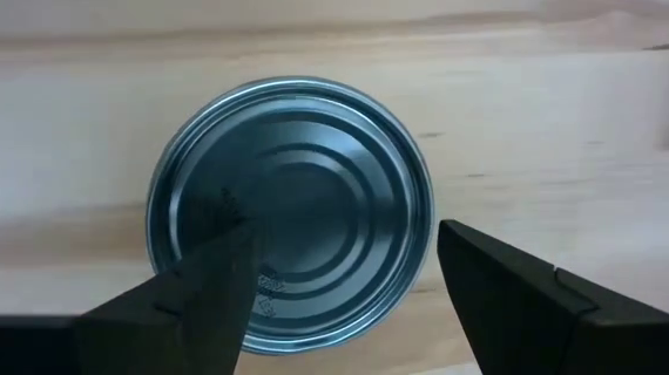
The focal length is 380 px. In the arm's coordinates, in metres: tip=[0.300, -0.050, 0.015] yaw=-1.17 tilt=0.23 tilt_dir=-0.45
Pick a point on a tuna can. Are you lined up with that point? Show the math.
Tuna can: at (289, 210)
Where the gripper would land: (341, 217)
Error right in the image ≈ -0.017 m
Error up in the image ≈ 0.003 m
Image right, in the arm's axes = (cos(yaw), sin(yaw)) = (cos(-1.17), sin(-1.17)) = (0.390, -0.921)
Image up, in the arm's axes = (-sin(yaw), cos(yaw)) = (0.921, 0.390)
Move = error right × image right + error up × image up = -0.017 × (0.390, -0.921) + 0.003 × (0.921, 0.390) = (-0.004, 0.017) m
Goal = tip + move = (0.300, -0.050) + (-0.004, 0.017) = (0.296, -0.033) m
Length of the move = √((-0.004)² + 0.017²) = 0.017 m
Lined up (within 0.02 m)? 0.017 < 0.02, so yes
